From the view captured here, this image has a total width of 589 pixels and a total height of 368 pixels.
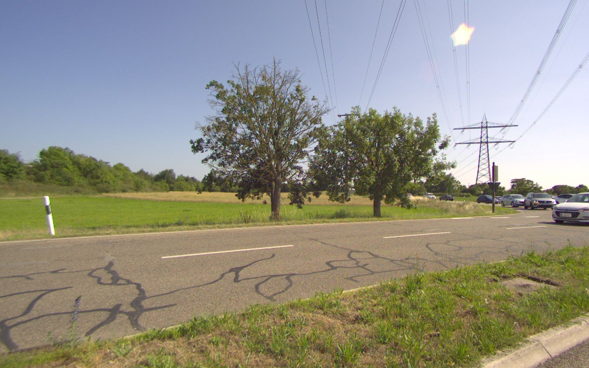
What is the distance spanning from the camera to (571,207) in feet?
48.1

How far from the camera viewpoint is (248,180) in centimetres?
1634

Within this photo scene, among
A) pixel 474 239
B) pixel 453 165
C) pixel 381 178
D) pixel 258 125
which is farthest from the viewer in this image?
pixel 453 165

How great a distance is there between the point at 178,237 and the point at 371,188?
35.2 ft

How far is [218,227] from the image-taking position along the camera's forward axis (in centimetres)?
1006

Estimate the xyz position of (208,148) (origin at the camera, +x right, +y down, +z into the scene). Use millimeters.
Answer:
(-4004, -1590, 15125)

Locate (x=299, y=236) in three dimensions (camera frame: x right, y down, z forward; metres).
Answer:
(0.14, 1.37, 8.78)

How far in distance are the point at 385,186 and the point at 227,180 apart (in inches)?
309

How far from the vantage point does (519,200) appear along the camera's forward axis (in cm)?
3586

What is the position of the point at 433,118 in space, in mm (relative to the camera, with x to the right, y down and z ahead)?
(7454, -3411, 17305)

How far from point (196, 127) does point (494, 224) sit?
41.8 ft

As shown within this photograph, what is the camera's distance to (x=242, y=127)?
13.2 meters

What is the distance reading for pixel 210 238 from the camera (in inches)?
328

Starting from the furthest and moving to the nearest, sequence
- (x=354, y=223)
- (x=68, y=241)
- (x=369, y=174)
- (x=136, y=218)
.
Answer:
1. (x=136, y=218)
2. (x=369, y=174)
3. (x=354, y=223)
4. (x=68, y=241)

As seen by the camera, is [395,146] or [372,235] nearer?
[372,235]

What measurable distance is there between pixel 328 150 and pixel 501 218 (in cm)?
927

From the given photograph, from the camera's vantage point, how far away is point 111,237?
8.03 m

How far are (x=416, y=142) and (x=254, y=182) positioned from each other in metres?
9.18

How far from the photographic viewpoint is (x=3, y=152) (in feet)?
183

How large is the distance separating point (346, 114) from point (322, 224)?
23.4 feet

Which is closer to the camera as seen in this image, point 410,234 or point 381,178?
point 410,234

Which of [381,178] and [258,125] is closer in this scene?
[258,125]

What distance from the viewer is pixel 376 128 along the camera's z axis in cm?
1707
